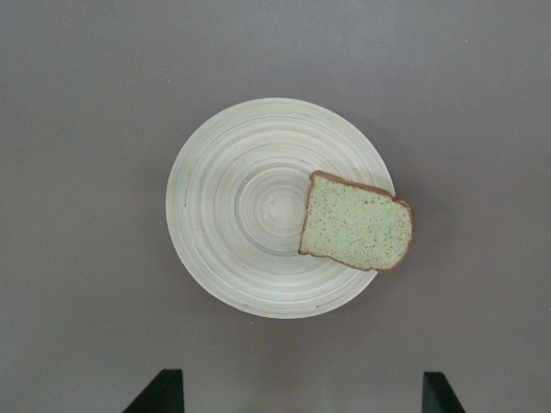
How far must I push the gripper forward so the fingertips line up with the bread @ [359, 226]?
1. 0.602 m
2. 0.363 m
2
The round beige wooden plate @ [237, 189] — how far ahead of the fingertips along the approach axis?
1. 0.795 m
2. 0.388 m
2
Determine whether the bread @ [359, 226] is positioned to the right of the gripper in the frame.
1. Yes
2. No
1
